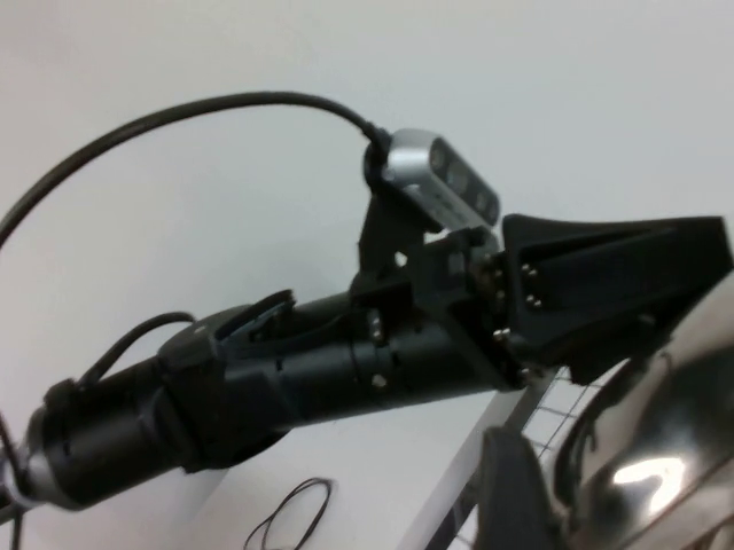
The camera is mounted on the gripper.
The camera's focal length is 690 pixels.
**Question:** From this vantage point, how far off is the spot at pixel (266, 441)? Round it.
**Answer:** 31 cm

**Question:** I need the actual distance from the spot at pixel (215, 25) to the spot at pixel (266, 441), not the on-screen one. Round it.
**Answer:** 54 cm

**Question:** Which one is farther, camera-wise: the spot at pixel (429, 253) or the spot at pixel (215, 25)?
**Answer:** the spot at pixel (215, 25)

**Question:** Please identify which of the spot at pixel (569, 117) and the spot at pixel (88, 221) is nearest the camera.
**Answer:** the spot at pixel (569, 117)

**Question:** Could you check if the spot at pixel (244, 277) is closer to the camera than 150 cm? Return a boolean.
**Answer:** true

